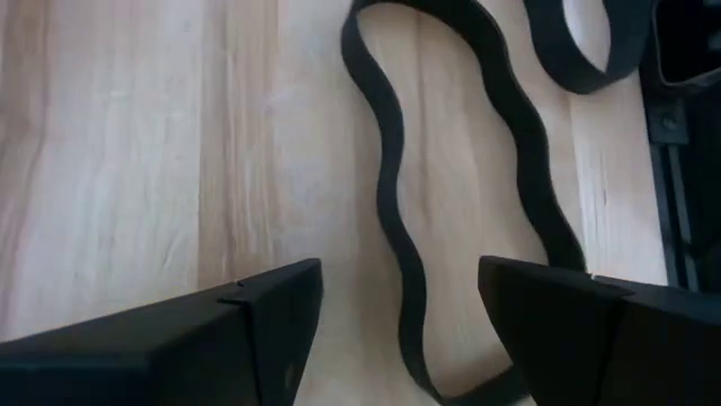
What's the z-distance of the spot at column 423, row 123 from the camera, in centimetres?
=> 12.2 centimetres
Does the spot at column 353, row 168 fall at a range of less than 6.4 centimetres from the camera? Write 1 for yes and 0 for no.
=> 0
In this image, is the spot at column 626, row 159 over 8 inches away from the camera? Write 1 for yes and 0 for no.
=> 0
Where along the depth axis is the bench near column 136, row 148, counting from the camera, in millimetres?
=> 96 millimetres
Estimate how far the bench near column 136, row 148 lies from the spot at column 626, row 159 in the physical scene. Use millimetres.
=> 176 millimetres
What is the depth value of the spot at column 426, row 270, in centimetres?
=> 11.7 centimetres
